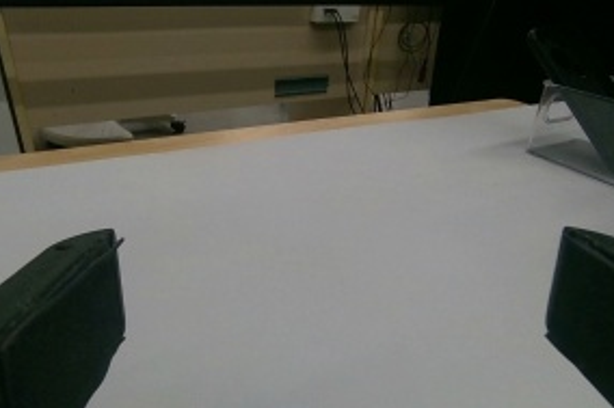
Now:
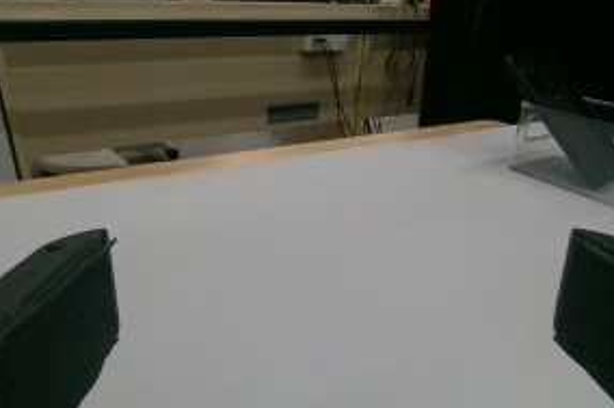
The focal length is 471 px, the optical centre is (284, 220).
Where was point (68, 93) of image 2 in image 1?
[71, 63]
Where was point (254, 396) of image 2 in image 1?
[245, 398]
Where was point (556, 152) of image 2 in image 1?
[578, 135]
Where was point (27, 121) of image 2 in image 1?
[28, 91]
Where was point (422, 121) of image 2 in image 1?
[433, 99]
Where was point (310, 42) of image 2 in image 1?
[320, 12]
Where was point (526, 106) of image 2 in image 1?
[548, 86]
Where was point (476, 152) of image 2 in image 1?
[491, 133]
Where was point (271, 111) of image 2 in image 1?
[279, 84]
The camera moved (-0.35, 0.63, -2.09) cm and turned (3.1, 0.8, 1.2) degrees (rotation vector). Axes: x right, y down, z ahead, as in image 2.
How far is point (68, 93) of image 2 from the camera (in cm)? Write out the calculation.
In image 1: (71, 63)
Lens distortion: small
Without the rotation = (71, 63) rotated by (-3.1, -0.8, -1.2) degrees = (64, 94)
Shift in x = 64 - 68 = -4 px, too small to triangulate
Estimated depth ≈ 134.4 cm
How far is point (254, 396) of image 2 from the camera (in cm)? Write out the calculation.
In image 1: (245, 398)
Lens distortion: small
Without the rotation = (245, 398) rotated by (-3.1, -0.8, -1.2) degrees = (242, 429)
Shift in y = 429 - 396 = 33 px
Pixels from centre = 429 - 220 = 209 px
Depth = (focal length * move down - pixels from centre * move ahead) / shift = (471 * 0.63 - 209 * (-2.09)) / 33 = (296.73 - (-436.81)) / 33 = 733.54 / 33 = 22.2 cm
